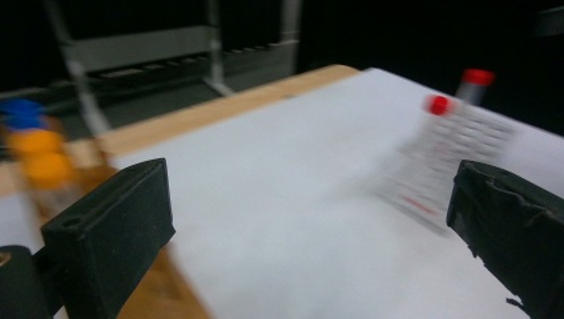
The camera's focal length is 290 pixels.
Input: Estimate, in the real 3D scene, the distance from pixel (438, 251) to pixel (198, 213). (in mm)
Output: ~245 mm
Input: Could you figure out which of pixel (48, 77) and pixel (438, 251) is farther away?
Output: pixel (48, 77)
Input: What is the depth value of pixel (363, 176) (mm)?
Output: ~370 mm
Input: How far apart, point to point, are pixel (522, 67) and pixel (229, 138) (mm)?
Output: ~904 mm
Input: Let me know the depth of pixel (522, 67). (in mm)
Output: ~827 mm
Input: Compare the depth of pixel (405, 91) and pixel (229, 138). Which is farther?
Output: pixel (405, 91)
Input: Depth estimate for pixel (198, 213), please. (in mm)
Output: ~302 mm
Input: How far apart are pixel (363, 176) and pixel (48, 77) in real space, point to point (mm)?
Output: ~2078 mm
